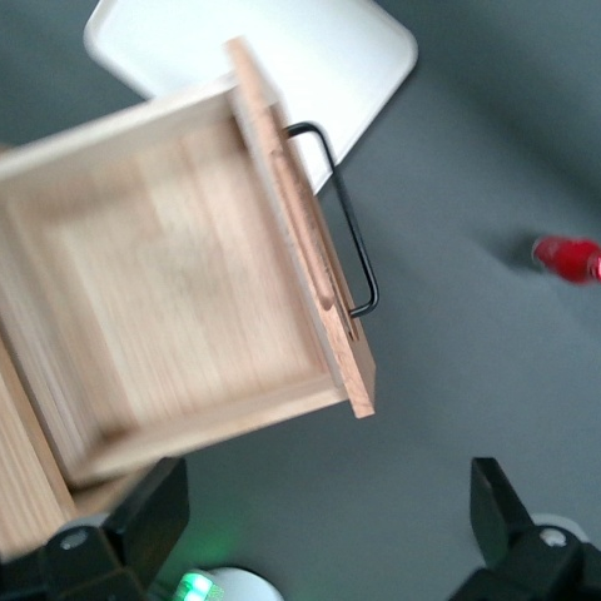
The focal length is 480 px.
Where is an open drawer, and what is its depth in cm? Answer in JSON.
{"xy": [162, 326], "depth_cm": 48.3}
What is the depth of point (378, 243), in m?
0.66
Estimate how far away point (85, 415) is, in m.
0.48
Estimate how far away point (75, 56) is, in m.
0.66
